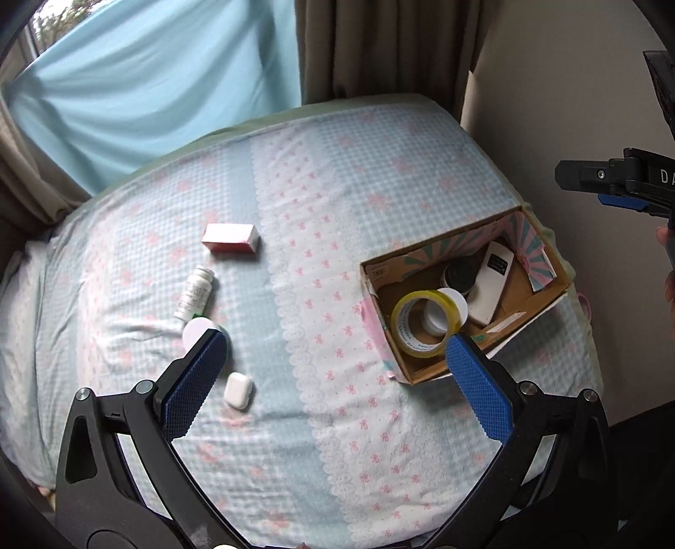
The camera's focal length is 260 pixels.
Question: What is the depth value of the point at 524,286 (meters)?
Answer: Roughly 0.40m from the viewpoint.

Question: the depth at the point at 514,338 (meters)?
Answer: Depth: 0.36m.

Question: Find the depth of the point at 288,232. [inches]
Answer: About 19in from the camera.

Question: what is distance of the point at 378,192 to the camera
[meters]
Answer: 0.52m from the camera.

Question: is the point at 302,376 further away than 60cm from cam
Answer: No

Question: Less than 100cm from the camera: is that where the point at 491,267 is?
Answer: Yes

